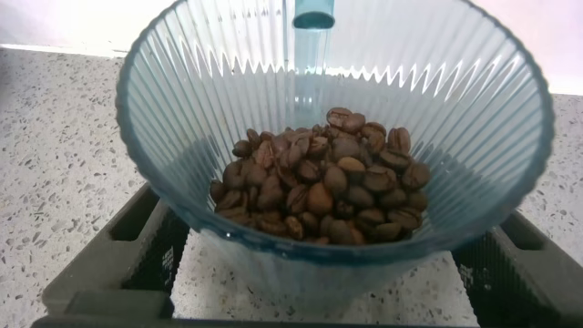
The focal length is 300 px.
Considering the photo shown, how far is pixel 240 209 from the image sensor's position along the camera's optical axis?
106 mm

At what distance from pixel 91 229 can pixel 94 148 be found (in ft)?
0.18

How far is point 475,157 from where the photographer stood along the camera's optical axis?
0.321 feet

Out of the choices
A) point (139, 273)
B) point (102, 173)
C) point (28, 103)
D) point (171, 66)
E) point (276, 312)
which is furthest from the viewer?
point (28, 103)

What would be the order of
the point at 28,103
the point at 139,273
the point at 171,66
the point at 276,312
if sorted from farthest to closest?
the point at 28,103, the point at 276,312, the point at 171,66, the point at 139,273

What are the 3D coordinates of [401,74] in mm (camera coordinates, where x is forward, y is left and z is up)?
(130, -49, 41)

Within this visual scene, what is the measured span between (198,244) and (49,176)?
4.00 inches

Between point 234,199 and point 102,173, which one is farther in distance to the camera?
point 102,173

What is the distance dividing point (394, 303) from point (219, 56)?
5.16 inches

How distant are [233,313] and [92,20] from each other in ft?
0.73

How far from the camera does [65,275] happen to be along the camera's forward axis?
0.216 ft

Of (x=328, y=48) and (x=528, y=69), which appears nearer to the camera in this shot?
(x=528, y=69)

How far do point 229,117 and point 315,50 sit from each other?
0.169ft

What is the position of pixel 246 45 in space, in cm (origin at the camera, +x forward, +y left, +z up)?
(12.5, 1.8, 5.2)

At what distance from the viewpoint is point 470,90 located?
0.10m

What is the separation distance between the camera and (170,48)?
0.322ft

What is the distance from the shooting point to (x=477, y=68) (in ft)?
0.33

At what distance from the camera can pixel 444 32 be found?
11.0cm

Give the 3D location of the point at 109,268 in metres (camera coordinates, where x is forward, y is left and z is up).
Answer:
(0.068, 0.042, -0.023)

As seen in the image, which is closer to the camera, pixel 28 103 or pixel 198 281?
pixel 198 281

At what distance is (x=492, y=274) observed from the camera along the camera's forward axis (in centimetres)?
7.9

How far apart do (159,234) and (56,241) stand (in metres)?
0.11

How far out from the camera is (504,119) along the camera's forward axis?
0.296ft
